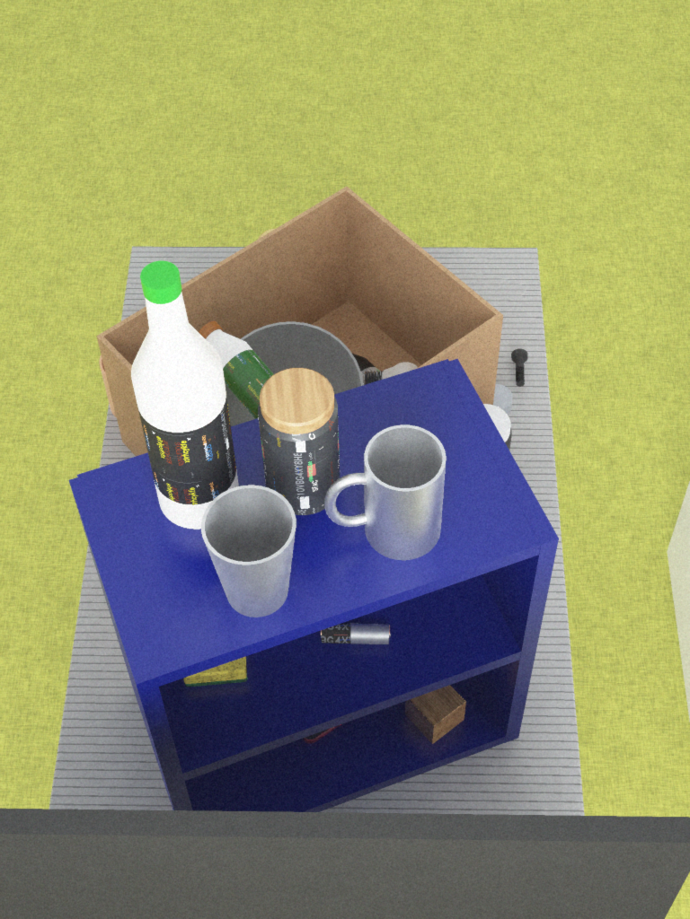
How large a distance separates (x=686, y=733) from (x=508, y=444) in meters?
1.070

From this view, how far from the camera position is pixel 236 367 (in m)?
1.705

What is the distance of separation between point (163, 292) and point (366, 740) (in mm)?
732

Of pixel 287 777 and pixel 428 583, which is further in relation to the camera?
pixel 287 777

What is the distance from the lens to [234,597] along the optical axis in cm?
121.9

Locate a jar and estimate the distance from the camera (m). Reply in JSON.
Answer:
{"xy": [299, 437], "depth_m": 1.206}

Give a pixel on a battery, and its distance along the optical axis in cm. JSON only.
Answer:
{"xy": [357, 634], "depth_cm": 144.7}

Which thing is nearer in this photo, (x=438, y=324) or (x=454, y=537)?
(x=454, y=537)

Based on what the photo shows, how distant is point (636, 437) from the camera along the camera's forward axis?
297.4 cm

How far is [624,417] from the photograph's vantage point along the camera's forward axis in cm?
300.5

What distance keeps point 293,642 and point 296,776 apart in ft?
0.713

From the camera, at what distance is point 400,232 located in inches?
71.49

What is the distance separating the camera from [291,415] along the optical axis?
1.198 m

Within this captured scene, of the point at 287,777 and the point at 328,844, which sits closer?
the point at 328,844

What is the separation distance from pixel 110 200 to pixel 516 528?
2343 millimetres

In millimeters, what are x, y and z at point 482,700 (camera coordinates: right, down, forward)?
(162, 283, 1651)

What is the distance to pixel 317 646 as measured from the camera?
1.462 metres

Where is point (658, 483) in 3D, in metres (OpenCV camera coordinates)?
(0.647, 0.049, 2.905)

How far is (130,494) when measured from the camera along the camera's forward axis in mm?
1324
